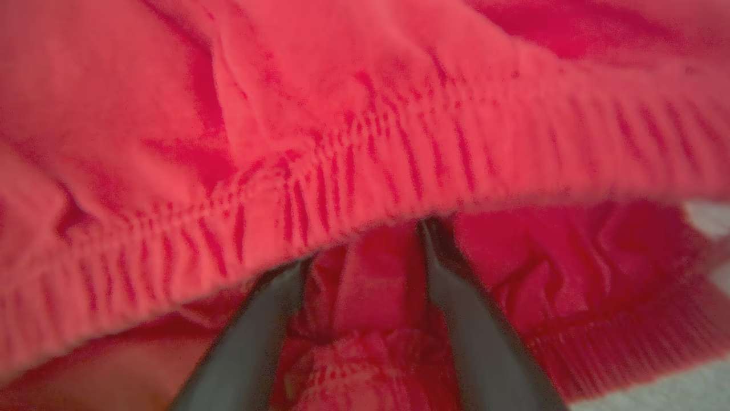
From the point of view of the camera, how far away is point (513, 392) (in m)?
0.053
